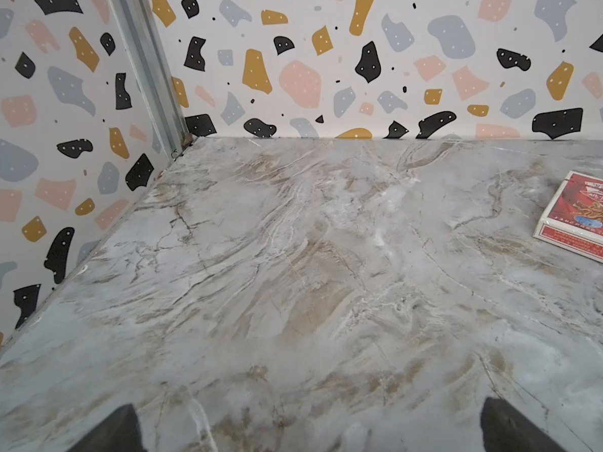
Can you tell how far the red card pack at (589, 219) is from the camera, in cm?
26 cm
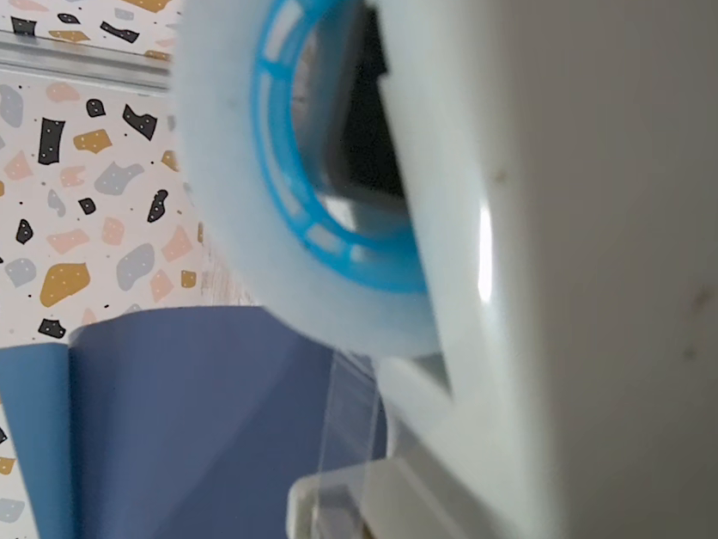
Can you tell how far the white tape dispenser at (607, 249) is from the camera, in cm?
5 cm
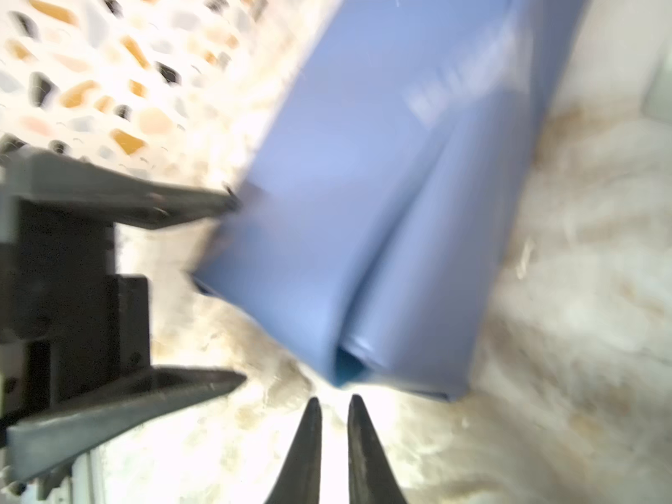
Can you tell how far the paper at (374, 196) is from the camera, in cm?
10 cm
